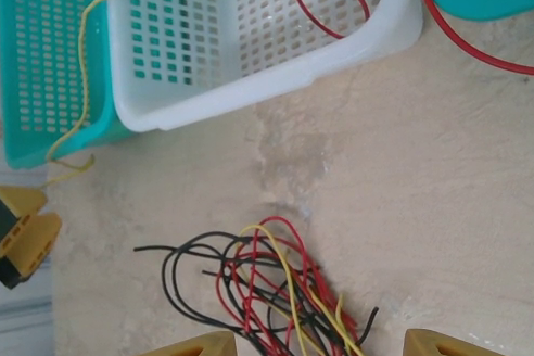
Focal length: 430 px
Is the gripper to the left of the white basket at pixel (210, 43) in the image? Answer: no
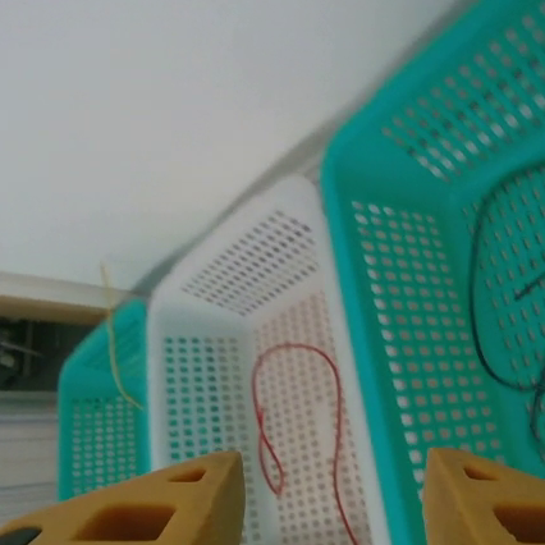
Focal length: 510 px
Is the gripper to the left of the white basket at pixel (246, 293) in the image? Answer: no
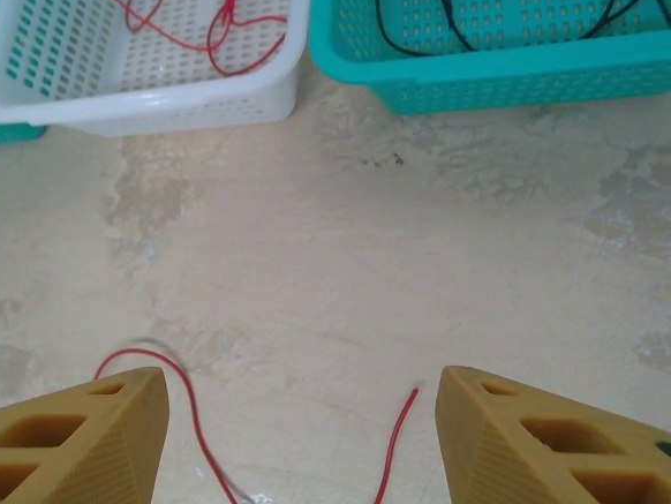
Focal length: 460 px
Is the gripper to the left of the white basket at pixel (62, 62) in the image? Answer: no
